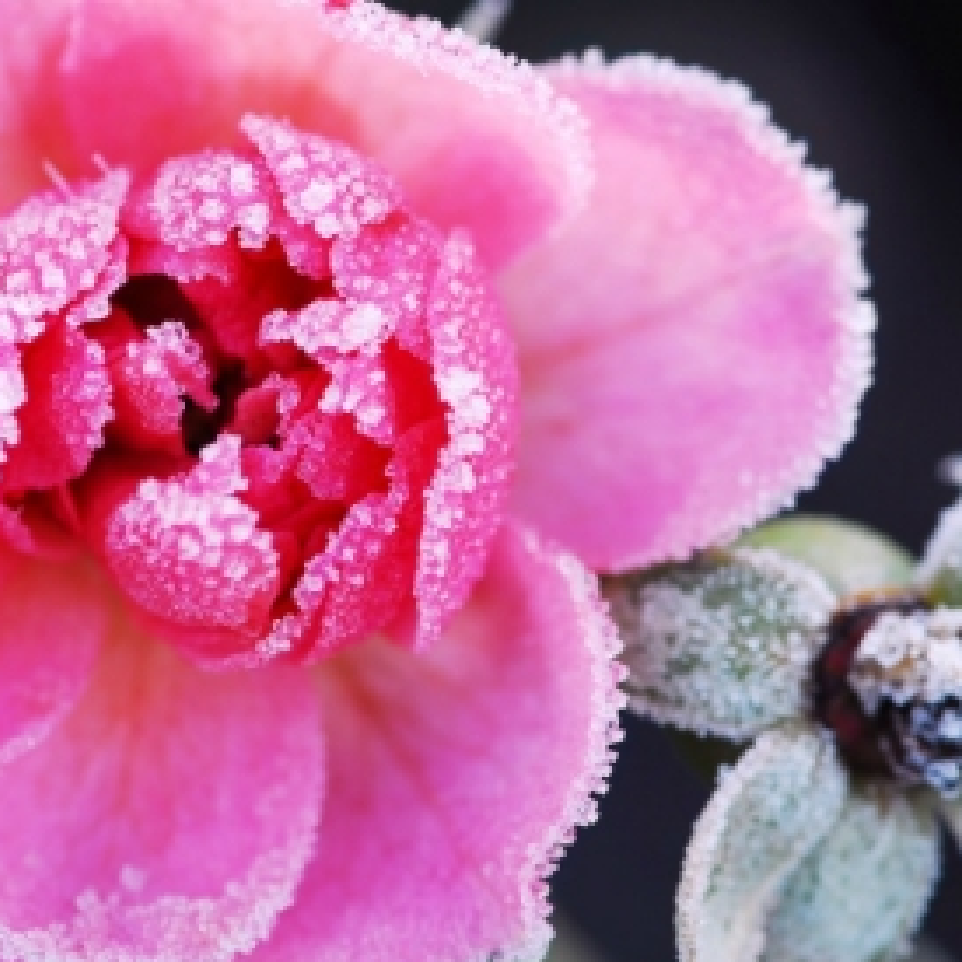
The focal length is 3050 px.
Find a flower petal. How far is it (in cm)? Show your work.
Location: (683, 323)
Endpoints: (652, 561), (715, 78)
Span in the image = sqrt((715 - 652)^2 + (561 - 78)^2) = 487 px
True span: about 2.1 cm
Distance = focal length * true span / span in the image = 3050 * 2.1 / 487 = 13.2 cm
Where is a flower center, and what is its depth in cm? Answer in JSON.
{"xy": [215, 400], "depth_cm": 12.0}
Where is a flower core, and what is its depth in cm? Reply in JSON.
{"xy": [911, 690], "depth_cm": 12.6}
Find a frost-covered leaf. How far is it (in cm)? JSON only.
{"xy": [722, 638], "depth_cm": 12.8}
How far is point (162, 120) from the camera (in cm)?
12.6
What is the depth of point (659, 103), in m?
0.127
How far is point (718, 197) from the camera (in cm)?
12.9
